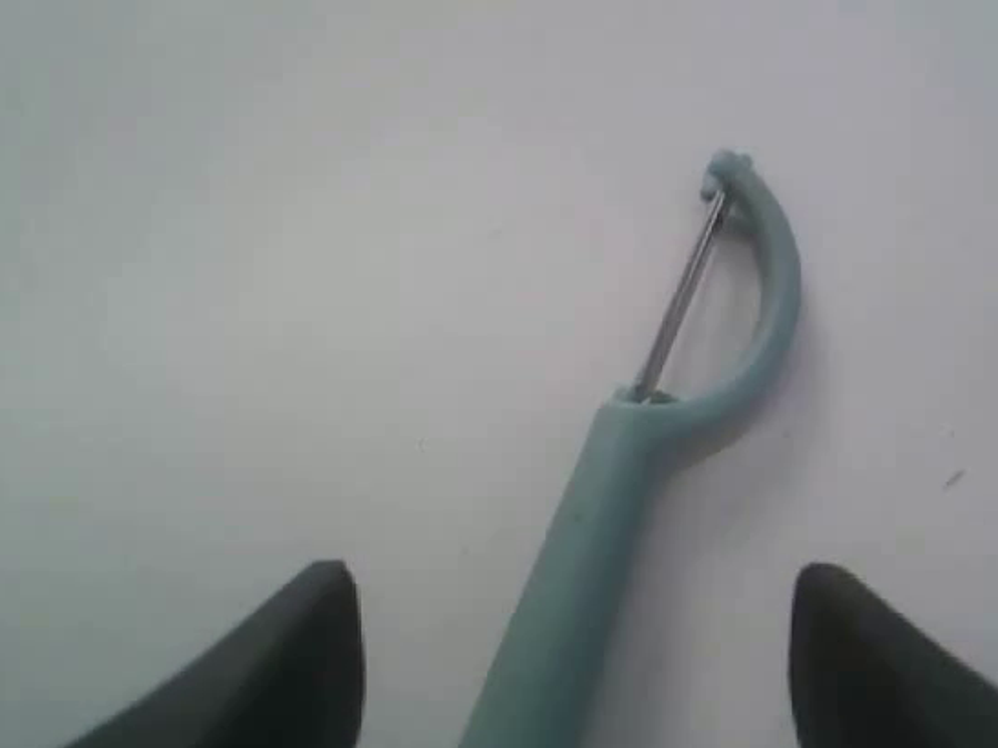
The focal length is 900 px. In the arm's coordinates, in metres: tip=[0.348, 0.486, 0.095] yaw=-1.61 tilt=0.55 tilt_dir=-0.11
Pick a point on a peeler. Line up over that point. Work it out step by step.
Peeler: at (535, 747)
Spot straight below the gripper: (548, 613)
Error right in the picture ≈ -0.002 m
Error up in the picture ≈ -0.026 m
Picture right, in the arm's axes = (cos(yaw), sin(yaw)) = (cos(-1.61), sin(-1.61)) = (-0.039, -0.999)
Picture up, in the arm's axes = (-sin(yaw), cos(yaw)) = (0.999, -0.039)
Move = error right * picture right + error up * picture up = -0.002 * (-0.039, -0.999) + (-0.026) * (0.999, -0.039) = (-0.026, 0.003) m
New position = tip + move = (0.348, 0.486) + (-0.026, 0.003) = (0.322, 0.489) m
Length of the move = sqrt((-0.026)^2 + 0.003^2) = 0.026 m
Lined up already (within 0.02 m)? 0.026 >= 0.02, so no
